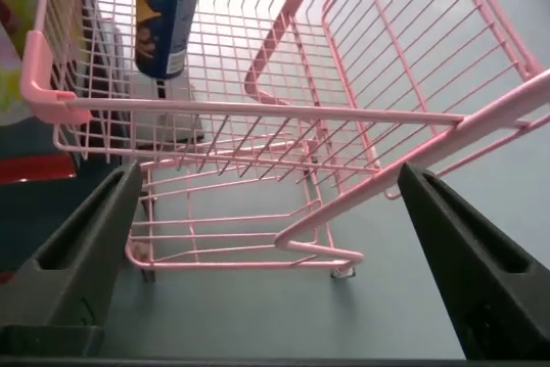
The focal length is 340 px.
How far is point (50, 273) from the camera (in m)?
0.074
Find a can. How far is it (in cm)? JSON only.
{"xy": [166, 16], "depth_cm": 36.4}
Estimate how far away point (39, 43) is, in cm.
28.5
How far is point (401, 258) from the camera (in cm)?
106.6
